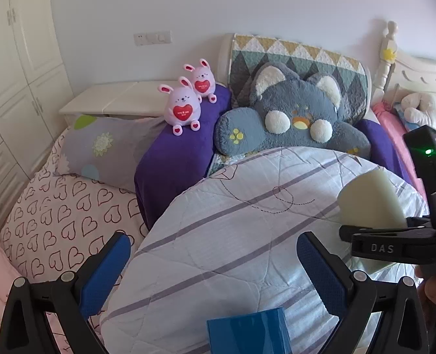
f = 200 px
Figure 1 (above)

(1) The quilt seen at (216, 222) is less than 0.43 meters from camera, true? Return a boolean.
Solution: True
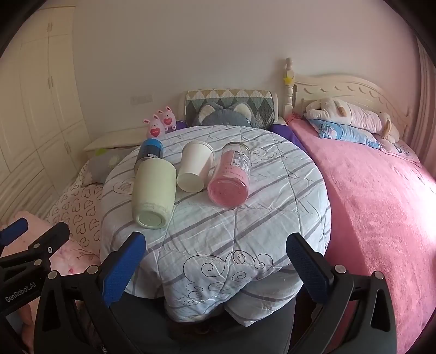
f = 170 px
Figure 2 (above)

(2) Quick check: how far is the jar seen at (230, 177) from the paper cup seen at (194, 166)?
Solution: Roughly 0.084 meters in a straight line.
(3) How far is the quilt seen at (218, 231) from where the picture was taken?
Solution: 0.251 meters.
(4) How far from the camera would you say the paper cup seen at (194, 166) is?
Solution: 0.312 meters, roughly.
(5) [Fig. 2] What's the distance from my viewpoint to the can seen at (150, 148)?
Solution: That's 0.372 meters.
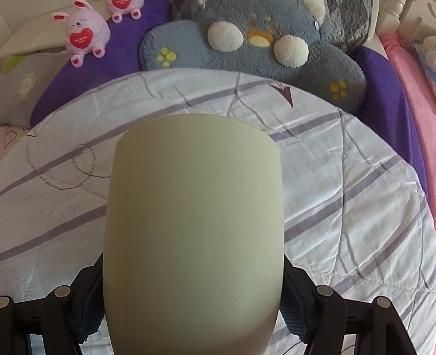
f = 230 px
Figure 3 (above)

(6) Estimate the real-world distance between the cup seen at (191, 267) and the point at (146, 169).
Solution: I'd say 0.032 meters.
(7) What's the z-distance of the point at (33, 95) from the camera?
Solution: Roughly 0.600 meters.
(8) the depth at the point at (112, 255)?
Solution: Depth: 0.065 meters.
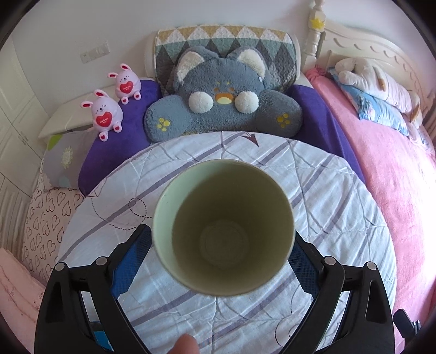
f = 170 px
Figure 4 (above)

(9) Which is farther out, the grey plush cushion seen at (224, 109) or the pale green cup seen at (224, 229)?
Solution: The grey plush cushion, by depth.
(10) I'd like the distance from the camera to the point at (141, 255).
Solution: Around 0.092 meters.
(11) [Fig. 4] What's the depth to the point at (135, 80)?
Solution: Looks like 0.551 meters.
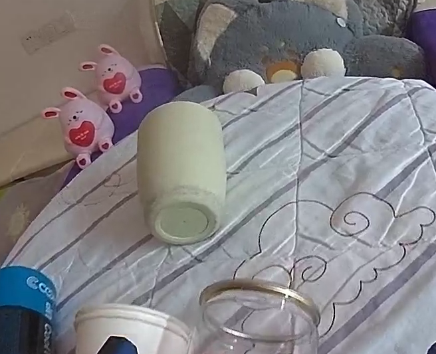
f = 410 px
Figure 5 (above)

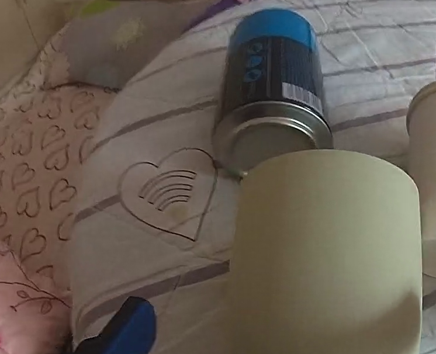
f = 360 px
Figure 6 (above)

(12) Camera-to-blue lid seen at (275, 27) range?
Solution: 0.220 meters.
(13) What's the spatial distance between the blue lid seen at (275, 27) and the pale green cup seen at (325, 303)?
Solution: 0.182 meters
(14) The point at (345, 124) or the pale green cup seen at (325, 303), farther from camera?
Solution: The point at (345, 124) sits farther back.
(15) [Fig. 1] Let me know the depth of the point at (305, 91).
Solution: It's 0.679 meters away.
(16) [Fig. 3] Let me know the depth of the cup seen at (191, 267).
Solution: It's 0.058 meters away.
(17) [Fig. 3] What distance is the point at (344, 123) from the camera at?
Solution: It's about 0.195 meters away.
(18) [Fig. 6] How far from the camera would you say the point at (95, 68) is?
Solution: Around 1.083 meters.
